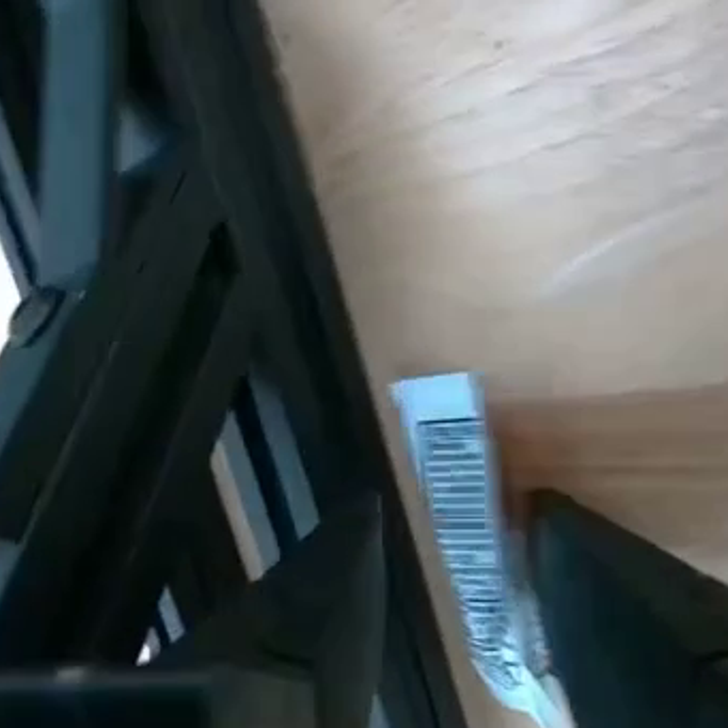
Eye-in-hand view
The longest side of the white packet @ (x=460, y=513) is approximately 0.056 meters.
